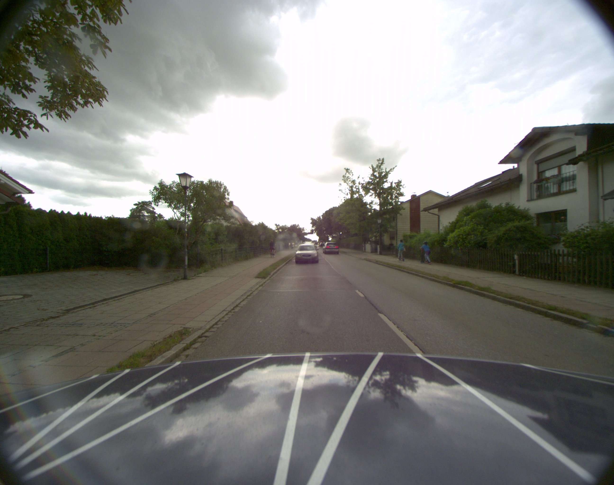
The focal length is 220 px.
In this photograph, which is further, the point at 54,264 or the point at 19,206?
the point at 54,264

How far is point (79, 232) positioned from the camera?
35.7ft

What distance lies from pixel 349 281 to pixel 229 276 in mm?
5495

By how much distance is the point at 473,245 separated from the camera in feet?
34.5

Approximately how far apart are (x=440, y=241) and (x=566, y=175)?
613cm

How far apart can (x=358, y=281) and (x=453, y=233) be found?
811 cm

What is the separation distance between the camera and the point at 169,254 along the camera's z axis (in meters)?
11.2

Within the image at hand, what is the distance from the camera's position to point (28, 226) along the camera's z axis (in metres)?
8.85

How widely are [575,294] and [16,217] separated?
1935 cm

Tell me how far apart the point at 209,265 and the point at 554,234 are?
17.6m

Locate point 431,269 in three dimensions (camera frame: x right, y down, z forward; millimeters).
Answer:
(6630, 1304, 11550)

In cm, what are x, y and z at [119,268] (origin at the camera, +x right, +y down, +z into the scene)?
(-1019, 125, 1163)

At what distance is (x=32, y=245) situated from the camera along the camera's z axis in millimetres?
8865

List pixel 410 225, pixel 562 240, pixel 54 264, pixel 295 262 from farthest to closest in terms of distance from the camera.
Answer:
pixel 410 225 → pixel 295 262 → pixel 54 264 → pixel 562 240

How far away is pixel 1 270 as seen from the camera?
26.0ft

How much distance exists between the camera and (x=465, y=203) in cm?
1728

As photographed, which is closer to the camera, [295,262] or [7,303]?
[7,303]

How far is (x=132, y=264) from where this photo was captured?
452 inches

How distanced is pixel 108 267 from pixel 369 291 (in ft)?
45.3

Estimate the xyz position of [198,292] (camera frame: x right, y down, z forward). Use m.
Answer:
(-3.65, 1.57, 7.19)

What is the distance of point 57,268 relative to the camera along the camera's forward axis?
31.9ft

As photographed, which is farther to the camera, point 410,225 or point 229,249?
point 410,225

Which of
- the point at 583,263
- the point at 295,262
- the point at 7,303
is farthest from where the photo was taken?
the point at 295,262
